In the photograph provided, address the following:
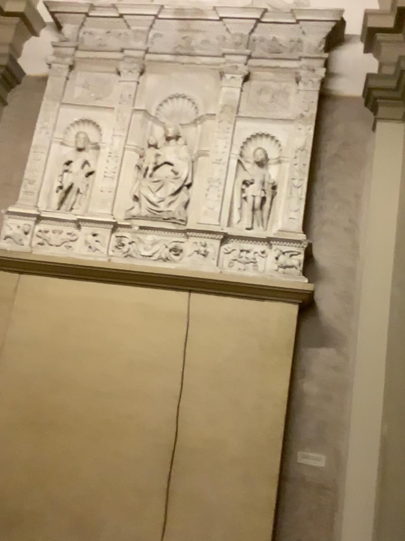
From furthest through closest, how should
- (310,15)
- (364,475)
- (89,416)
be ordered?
(310,15)
(89,416)
(364,475)

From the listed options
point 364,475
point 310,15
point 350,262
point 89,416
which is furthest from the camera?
point 310,15

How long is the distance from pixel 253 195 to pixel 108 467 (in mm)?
2031

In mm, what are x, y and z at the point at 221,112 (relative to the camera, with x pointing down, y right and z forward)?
(-1162, 142, 4197)

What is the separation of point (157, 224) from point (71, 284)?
0.71 meters

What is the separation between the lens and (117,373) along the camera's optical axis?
368 centimetres

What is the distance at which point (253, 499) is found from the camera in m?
3.32

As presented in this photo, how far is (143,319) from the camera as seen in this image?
3756 mm

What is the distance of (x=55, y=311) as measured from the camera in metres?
3.86

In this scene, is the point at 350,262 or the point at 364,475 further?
the point at 350,262

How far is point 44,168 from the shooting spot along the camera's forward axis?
4260mm

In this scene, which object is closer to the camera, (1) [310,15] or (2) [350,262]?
(2) [350,262]

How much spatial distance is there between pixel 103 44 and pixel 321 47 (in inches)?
65.9

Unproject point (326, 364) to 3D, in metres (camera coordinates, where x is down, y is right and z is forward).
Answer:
(0.62, 0.82, 3.71)

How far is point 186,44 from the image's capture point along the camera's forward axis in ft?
14.3

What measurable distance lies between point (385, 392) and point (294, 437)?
0.69 metres

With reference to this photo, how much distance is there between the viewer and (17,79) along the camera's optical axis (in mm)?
4656

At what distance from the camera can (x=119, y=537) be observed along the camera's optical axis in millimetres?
3377

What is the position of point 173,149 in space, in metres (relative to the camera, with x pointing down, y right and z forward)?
(-0.88, -0.21, 4.19)

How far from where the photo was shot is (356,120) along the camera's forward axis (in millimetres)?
4188

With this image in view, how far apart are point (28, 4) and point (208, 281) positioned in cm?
272

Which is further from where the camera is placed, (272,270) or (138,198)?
(138,198)

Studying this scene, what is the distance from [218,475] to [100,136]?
2554 millimetres
